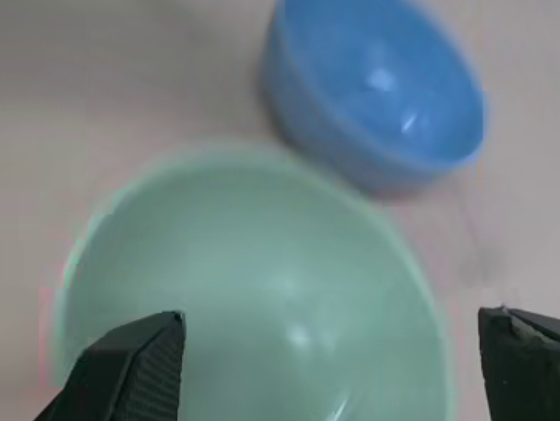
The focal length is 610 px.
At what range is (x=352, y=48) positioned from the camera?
353 millimetres

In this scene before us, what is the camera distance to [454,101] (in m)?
0.36

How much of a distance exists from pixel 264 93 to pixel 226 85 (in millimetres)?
23

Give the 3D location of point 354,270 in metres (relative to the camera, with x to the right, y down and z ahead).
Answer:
(0.029, 0.024, 0.238)

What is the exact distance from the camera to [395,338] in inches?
9.12

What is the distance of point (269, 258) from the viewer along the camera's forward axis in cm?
23.6

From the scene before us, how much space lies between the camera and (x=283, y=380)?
8.96 inches

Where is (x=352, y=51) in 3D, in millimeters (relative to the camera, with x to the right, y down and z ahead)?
(41, -90, 354)

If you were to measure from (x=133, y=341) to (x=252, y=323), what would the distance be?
153 millimetres

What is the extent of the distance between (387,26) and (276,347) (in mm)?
211

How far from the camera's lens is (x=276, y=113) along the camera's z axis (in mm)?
330

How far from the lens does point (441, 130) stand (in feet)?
1.20

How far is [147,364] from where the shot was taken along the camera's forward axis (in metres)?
0.08

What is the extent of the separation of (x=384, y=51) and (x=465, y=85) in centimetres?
5.1
